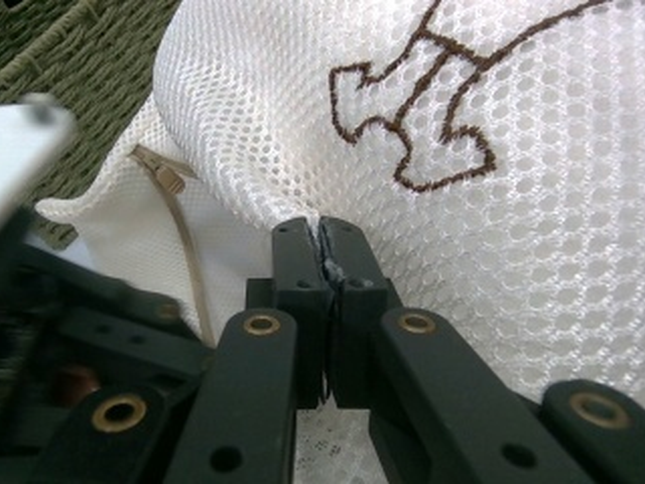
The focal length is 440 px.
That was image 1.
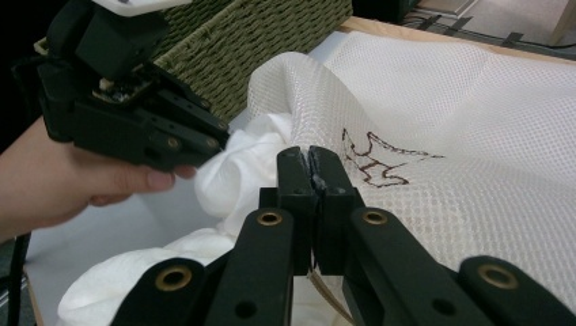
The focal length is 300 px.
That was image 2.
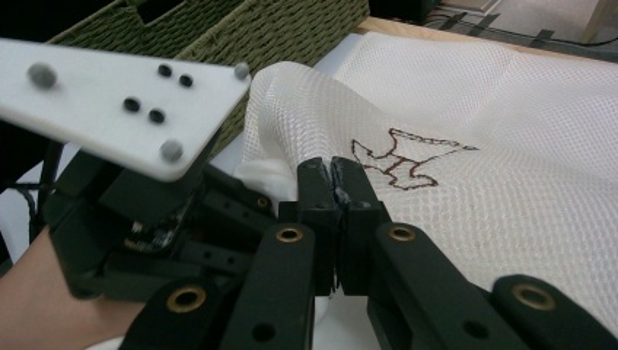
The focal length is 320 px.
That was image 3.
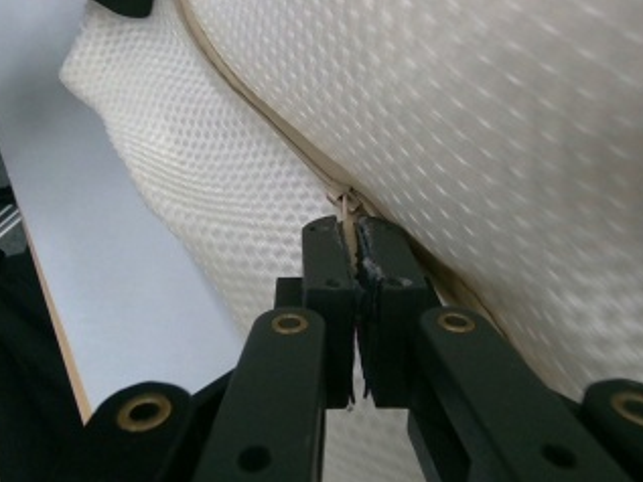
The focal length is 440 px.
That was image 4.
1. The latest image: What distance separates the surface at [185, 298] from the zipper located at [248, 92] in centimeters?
Around 9.6 cm, point to point.
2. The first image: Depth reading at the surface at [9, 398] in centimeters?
It's roughly 9.7 cm from the lens.
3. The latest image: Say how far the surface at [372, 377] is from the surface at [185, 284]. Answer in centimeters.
That's roughly 13.5 cm.
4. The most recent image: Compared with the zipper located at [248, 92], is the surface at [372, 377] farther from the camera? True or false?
false
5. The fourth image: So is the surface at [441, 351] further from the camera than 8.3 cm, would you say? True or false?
false
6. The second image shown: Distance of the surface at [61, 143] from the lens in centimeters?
The surface at [61, 143] sits about 16.7 cm away.
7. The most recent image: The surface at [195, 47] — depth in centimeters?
Around 16.8 cm.
